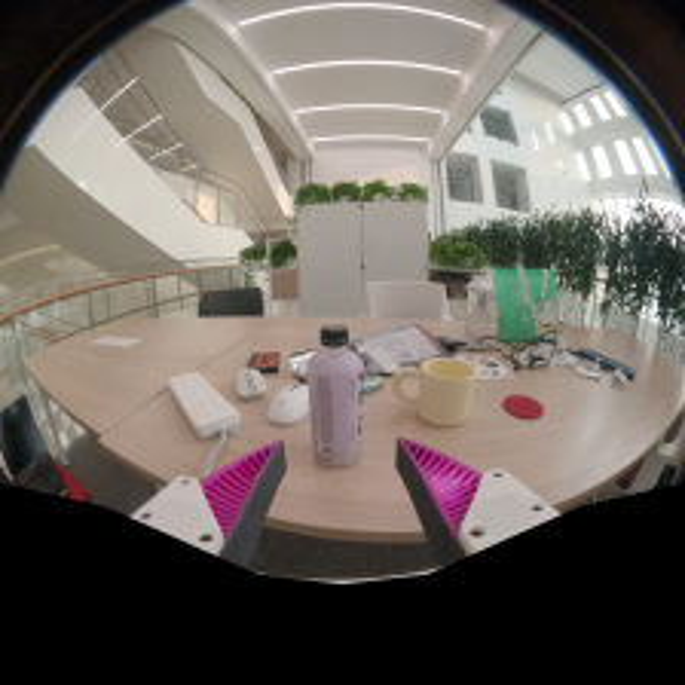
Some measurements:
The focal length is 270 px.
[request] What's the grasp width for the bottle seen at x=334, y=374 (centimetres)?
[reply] 5.7 cm
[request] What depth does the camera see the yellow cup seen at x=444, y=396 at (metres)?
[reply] 0.374 m
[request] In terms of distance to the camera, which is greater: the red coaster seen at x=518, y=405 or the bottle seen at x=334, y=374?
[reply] The red coaster
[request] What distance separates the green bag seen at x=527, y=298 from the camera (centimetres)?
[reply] 74.9 cm
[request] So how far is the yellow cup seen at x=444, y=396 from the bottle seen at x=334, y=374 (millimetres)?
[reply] 192 mm
